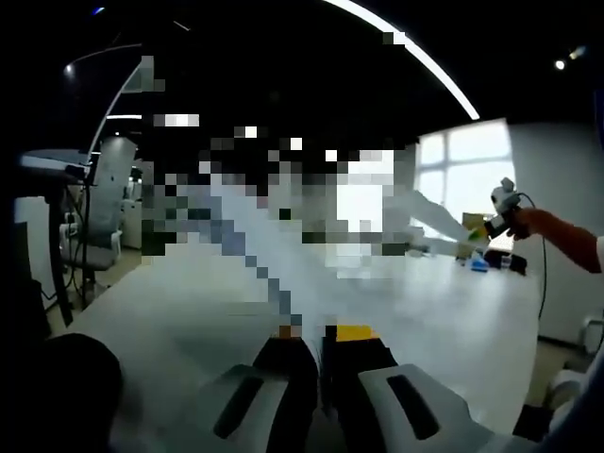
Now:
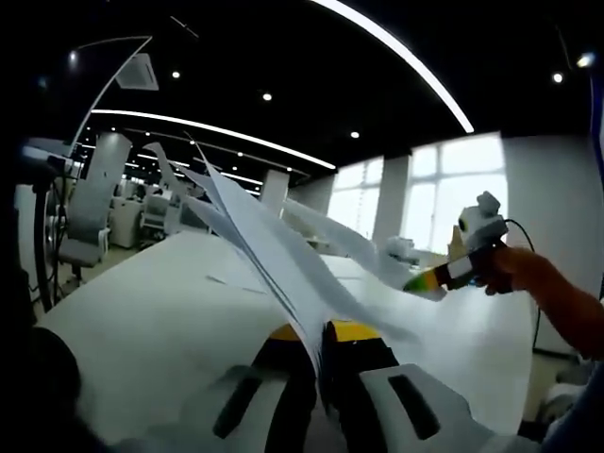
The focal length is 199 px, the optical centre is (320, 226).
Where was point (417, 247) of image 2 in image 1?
[427, 235]
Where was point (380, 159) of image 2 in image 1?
[390, 149]
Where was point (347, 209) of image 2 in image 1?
[358, 200]
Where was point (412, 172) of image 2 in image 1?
[420, 160]
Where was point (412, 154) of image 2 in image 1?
[420, 142]
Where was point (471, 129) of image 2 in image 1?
[477, 116]
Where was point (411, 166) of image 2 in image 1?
[419, 154]
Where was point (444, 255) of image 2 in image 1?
[452, 242]
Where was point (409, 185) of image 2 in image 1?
[417, 173]
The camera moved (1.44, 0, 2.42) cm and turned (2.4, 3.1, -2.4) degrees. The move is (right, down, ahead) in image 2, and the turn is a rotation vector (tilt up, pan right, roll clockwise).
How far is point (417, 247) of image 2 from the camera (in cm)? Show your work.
Match in image 1: (427, 235)
Lens distortion: too large to triangulate
Estimated depth: about 273.7 cm
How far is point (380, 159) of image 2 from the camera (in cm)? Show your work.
Match in image 1: (390, 149)
Lens distortion: too large to triangulate
Estimated depth: about 383.2 cm
